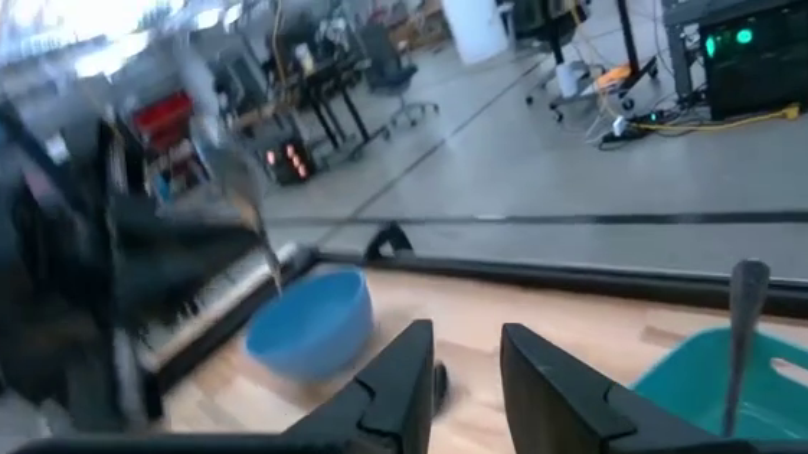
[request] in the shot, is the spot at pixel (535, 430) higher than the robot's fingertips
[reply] no
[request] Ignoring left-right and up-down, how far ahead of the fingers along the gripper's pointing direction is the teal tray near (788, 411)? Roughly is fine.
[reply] ~13 cm
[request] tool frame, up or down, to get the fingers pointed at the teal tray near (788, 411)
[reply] down
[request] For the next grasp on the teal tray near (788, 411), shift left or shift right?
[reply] right
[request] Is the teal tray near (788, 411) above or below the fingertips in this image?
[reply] below
